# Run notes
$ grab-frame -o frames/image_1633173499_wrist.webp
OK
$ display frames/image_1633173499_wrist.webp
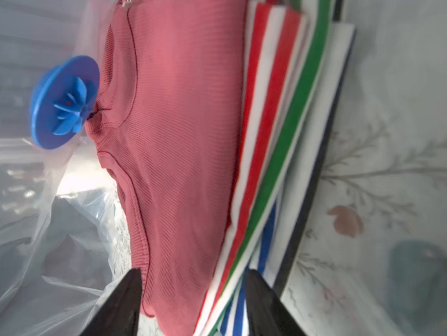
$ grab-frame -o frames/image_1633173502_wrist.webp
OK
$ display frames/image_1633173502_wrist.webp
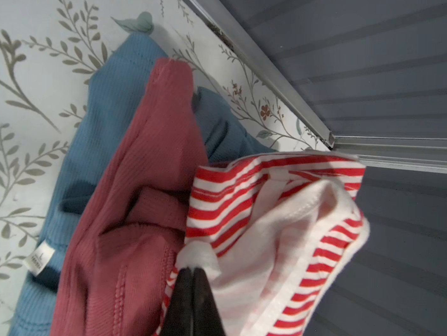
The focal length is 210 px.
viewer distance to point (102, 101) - 0.105 meters.
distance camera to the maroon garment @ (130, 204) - 0.101 meters.
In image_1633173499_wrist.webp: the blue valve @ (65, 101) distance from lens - 0.096 meters.
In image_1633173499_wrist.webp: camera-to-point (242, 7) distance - 0.068 meters.
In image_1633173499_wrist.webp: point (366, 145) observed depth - 0.080 meters.
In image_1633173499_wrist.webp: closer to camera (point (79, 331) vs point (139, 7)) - Point (139, 7).
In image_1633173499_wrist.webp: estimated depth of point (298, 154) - 0.087 meters.
